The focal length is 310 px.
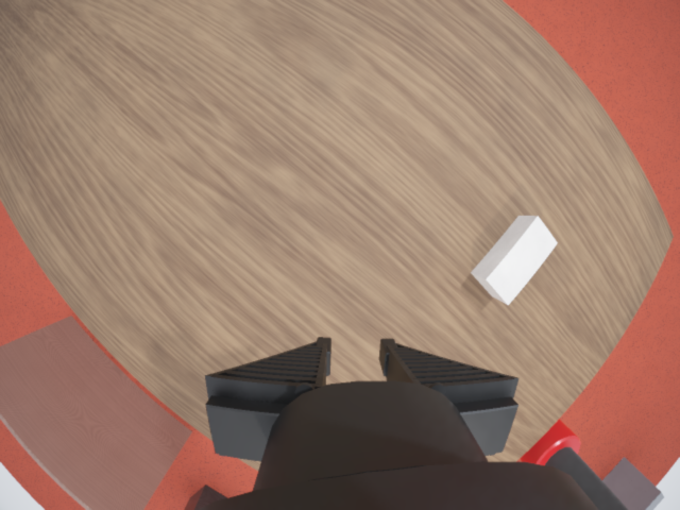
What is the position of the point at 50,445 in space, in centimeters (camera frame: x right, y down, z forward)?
(-100.6, 66.2, 59.4)

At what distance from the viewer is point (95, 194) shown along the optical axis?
0.277 meters

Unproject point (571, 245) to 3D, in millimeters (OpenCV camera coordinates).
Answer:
(264, -10, 288)

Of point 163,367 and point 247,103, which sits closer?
point 247,103

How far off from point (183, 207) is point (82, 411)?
1.222 metres

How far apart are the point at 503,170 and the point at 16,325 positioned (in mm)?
2415

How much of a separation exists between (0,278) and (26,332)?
400mm

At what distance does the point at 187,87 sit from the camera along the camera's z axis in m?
0.265

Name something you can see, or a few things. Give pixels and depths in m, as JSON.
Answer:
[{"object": "block", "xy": [514, 258], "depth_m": 0.254}]

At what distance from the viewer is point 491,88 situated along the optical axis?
267 millimetres

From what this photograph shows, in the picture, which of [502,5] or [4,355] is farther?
[4,355]

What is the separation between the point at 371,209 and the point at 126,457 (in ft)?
4.301

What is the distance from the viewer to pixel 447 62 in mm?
264

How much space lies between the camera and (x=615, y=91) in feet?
3.349

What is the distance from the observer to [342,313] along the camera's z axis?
0.294 meters

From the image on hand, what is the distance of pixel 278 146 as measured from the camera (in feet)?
0.901

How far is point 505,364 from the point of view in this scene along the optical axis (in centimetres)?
30.4

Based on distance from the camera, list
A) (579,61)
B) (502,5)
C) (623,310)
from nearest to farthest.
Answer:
1. (502,5)
2. (623,310)
3. (579,61)
